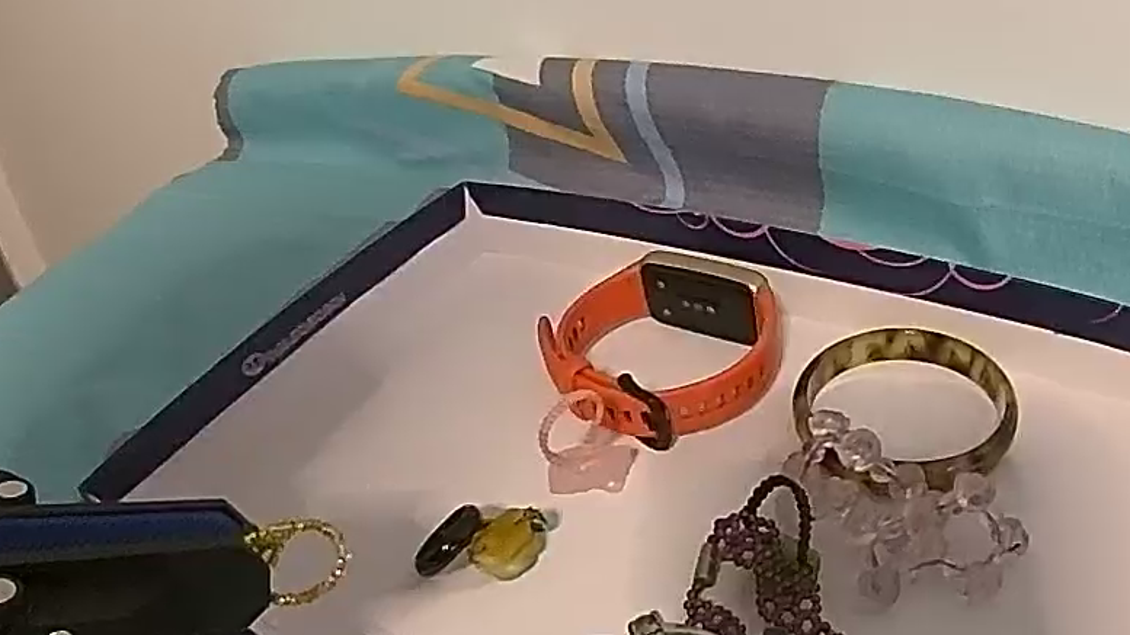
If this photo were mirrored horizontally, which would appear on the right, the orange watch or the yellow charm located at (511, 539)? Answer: the yellow charm
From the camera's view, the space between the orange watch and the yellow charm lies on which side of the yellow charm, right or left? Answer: right
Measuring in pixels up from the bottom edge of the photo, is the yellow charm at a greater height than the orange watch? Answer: no
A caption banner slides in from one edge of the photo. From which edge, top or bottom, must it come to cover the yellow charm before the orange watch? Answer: bottom
